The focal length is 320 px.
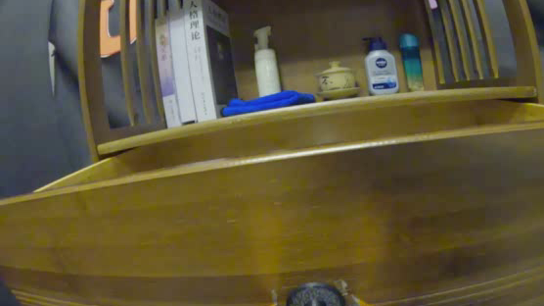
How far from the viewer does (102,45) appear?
0.982 metres

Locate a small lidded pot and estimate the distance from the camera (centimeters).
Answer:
[337,79], 55.8 centimeters

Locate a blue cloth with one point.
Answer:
(268,103)

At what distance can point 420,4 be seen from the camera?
0.560 metres

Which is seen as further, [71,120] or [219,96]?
[71,120]

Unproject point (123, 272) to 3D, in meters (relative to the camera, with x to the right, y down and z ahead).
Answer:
(-0.085, 0.071, 0.148)

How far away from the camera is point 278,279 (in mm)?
135

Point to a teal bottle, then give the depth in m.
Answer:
(411, 61), 0.570 m

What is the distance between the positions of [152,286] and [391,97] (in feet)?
0.896

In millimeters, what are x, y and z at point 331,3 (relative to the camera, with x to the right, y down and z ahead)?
(112, -373, 600)

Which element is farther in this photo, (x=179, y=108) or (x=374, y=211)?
(x=179, y=108)

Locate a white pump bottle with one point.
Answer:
(268, 61)

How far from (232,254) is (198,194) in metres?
0.035

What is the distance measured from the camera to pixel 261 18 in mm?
628

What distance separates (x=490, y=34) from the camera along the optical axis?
33.6 centimetres

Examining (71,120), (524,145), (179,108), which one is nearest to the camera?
(524,145)

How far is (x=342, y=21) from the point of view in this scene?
23.71 inches

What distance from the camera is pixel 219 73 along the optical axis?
0.561m

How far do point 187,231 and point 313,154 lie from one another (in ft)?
0.229

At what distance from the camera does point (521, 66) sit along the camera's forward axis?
269 mm

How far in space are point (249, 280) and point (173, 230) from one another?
44 mm
